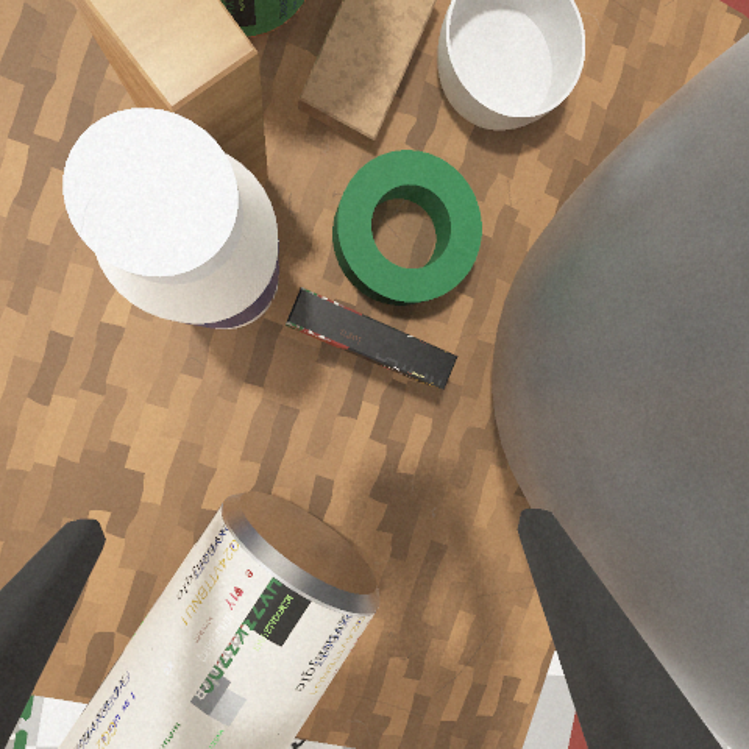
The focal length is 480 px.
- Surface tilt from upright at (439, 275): 90°
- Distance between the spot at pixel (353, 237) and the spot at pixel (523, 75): 108 mm
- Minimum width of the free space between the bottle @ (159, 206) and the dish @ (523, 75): 94 mm
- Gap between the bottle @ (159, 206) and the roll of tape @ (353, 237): 24 mm
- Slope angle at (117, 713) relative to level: 52°
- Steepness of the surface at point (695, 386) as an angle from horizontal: 89°
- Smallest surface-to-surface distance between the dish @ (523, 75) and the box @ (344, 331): 94 mm
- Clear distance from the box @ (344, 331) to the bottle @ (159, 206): 8 mm
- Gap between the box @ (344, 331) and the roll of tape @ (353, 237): 11 mm
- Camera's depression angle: 78°
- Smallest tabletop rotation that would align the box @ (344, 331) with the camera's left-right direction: 23°
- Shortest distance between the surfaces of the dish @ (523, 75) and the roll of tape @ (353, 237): 26 mm
